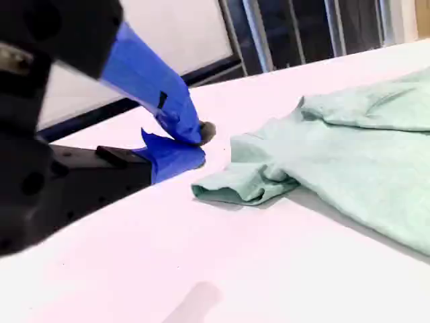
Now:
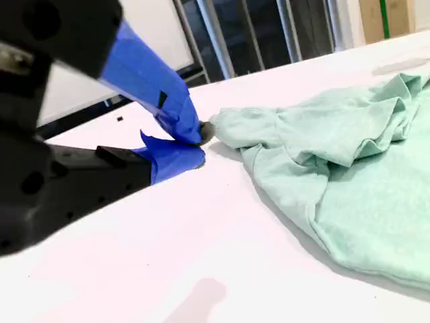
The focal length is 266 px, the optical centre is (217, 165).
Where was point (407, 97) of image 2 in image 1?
out of view
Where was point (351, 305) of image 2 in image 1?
out of view
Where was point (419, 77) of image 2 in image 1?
out of view
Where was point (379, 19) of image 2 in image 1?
out of view
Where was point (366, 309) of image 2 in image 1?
out of view
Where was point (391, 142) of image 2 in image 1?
out of view
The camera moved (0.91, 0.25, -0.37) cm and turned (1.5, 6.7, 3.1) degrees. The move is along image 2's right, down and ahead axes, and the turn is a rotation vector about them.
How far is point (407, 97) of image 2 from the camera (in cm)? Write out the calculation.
Same point in image 1: out of view, so can't triangulate
Estimated depth ≈ 17.4 cm
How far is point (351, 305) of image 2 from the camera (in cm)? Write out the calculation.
Same point in image 1: out of view, so can't triangulate
Estimated depth ≈ 8.1 cm
